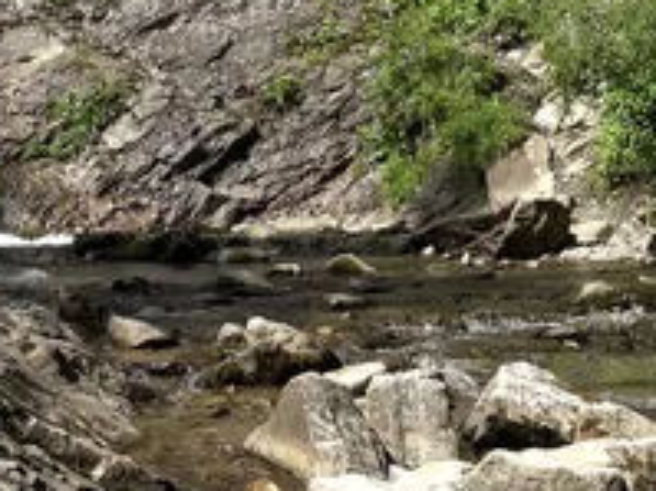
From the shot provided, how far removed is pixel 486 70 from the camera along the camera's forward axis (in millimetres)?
23812

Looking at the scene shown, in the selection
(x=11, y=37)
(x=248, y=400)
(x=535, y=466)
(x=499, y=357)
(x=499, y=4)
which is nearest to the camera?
(x=535, y=466)

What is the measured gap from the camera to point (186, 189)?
87.1 feet

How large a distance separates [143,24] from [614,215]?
1436 centimetres

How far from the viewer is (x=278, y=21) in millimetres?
30073

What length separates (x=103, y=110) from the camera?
2835cm

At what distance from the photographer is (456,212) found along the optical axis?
21895mm

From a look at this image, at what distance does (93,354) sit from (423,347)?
288 cm

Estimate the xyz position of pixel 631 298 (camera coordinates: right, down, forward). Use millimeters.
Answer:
(2845, 496, 13326)

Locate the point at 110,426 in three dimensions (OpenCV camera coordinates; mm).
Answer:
(-1183, 989, 7769)

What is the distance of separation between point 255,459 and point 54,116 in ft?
73.4

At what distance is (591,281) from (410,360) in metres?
5.22

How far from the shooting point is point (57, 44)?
101 ft

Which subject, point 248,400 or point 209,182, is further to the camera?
point 209,182

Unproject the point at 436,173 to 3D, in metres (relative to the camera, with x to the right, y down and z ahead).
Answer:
(1.76, -1.16, 23.06)

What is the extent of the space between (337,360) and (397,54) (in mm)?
16215

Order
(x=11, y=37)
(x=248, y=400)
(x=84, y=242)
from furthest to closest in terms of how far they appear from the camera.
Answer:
(x=11, y=37), (x=84, y=242), (x=248, y=400)

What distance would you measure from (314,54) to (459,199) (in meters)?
7.41

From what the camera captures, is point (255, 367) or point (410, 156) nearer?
point (255, 367)

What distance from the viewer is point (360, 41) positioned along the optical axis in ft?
92.8

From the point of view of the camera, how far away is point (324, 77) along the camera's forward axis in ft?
90.6

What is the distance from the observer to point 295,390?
7063 millimetres

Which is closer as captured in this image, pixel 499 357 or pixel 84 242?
pixel 499 357
